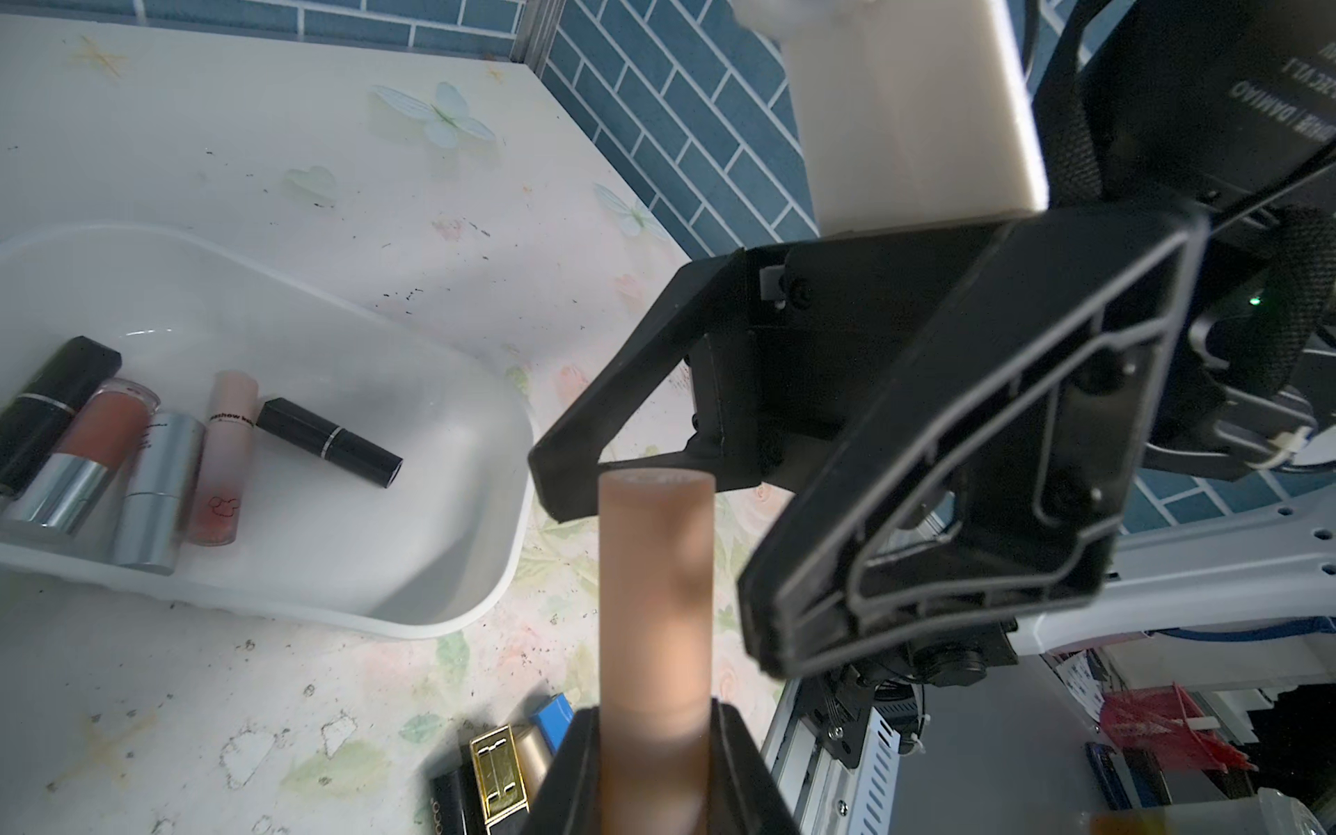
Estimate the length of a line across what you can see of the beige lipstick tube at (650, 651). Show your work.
Physical span ≈ 1.9 cm
Edge pixels: (600, 651), (710, 651)
Span in the image = 710 - 600 = 110 px
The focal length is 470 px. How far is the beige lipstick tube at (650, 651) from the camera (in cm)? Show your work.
Distance from the camera = focal length * physical span / span in the image = 470 * 1.9 / 110 = 8.1 cm
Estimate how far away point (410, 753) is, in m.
0.25
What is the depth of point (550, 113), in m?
0.62
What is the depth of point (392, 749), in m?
0.24
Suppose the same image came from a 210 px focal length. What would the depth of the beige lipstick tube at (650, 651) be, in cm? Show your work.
Distance from the camera = focal length * physical span / span in the image = 210 * 1.9 / 110 = 3.6 cm
